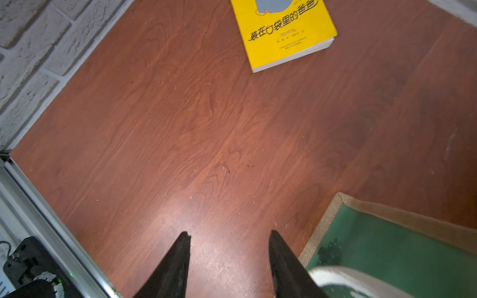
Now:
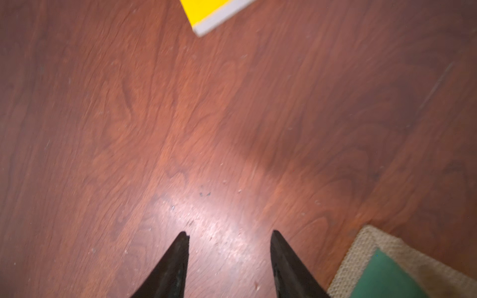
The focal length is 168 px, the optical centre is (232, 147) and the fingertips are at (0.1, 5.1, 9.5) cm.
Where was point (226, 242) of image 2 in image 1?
[259, 197]
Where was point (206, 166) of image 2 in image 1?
[254, 149]
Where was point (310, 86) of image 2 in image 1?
[315, 117]
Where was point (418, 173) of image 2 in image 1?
[363, 168]
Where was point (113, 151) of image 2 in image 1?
[196, 133]
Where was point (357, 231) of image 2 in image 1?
[333, 195]
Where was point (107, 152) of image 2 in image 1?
[191, 133]
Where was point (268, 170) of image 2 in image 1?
[289, 157]
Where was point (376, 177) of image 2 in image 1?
[344, 168]
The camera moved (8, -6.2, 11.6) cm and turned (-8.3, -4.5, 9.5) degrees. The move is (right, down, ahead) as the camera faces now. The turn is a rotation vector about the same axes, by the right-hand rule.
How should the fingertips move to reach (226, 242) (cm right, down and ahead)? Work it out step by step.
In image 1: (259, 197)
Lens distortion: small
Corrected for the turn = (259, 197) rotated by (8.3, 4.5, -9.5) degrees = (278, 166)
Disparity in y = 166 − 242 = -76 px
Pixels from centre = 166 − 147 = 19 px
Depth = (focal length × move down − pixels from centre × move ahead) ÷ disparity = (168 × (-6.2) − 19 × 11.6) ÷ (-76) = (-1041.6 − 220.4) ÷ (-76) = -1262 ÷ (-76) = 16.6 cm
Right of the camera ≈ -0.6 cm
Down from the camera ≈ 8.8 cm
Offset = (right, down, depth) − fingertips = (-0.6, 8.8, 16.6) − (0.1, 5.1, 9.5) = (-0.7, 3.7, 7.1) cm
Would the fingertips close on that exact spot? no
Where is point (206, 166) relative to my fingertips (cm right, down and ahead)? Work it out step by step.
In image 1: (254, 149)
Lens distortion: small
Corrected for the turn = (254, 149) rotated by (8.3, 4.5, -9.5) degrees = (266, 120)
Disparity in x = 266 − 206 = 60 px
Pixels from centre = 266 − 232 = 34 px
Depth = (focal length × move right − pixels from centre × move ahead) ÷ disparity = (168 × 8 − 34 × 11.6) ÷ 60 = (1344 − 394.4) ÷ 60 = 949.6 ÷ 60 = 15.8 cm
Right of the camera ≈ -2.5 cm
Down from the camera ≈ 1.6 cm
Offset = (right, down, depth) − fingertips = (-2.5, 1.6, 15.8) − (0.1, 5.1, 9.5) = (-2.6, -3.5, 6.3) cm
Would the fingertips close on that exact spot? no
